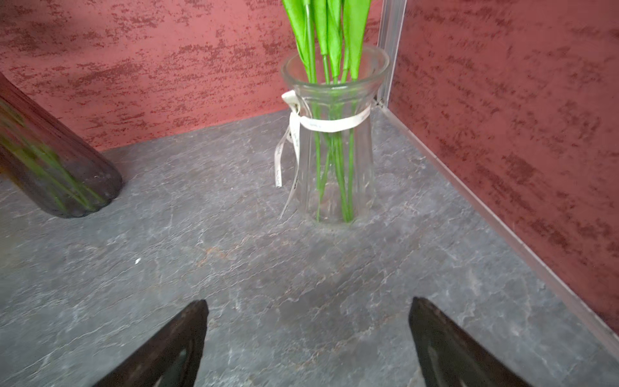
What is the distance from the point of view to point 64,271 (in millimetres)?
282

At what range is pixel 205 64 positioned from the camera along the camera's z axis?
0.424m

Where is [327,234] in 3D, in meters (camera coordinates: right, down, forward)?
(0.030, 0.056, 0.286)

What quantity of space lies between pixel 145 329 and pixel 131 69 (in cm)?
41.1

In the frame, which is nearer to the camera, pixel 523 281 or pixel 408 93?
pixel 523 281

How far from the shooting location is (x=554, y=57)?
0.755 ft

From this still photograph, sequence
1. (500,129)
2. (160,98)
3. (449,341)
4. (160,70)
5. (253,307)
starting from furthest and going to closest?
1. (160,98)
2. (160,70)
3. (500,129)
4. (253,307)
5. (449,341)

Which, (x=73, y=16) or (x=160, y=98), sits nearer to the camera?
(x=73, y=16)

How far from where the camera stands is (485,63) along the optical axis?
0.301 meters

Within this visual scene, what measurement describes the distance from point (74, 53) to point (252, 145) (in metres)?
0.320

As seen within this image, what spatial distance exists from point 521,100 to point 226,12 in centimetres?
46.1

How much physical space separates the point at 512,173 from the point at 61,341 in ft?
1.879

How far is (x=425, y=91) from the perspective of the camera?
1.383 ft

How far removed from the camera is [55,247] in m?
0.306

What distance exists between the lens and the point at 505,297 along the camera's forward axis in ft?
0.731

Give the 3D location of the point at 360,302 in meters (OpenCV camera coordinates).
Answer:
(0.059, 0.112, 0.231)

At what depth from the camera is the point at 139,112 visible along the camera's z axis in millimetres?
450

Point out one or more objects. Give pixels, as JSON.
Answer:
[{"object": "clear vase", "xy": [334, 150]}]
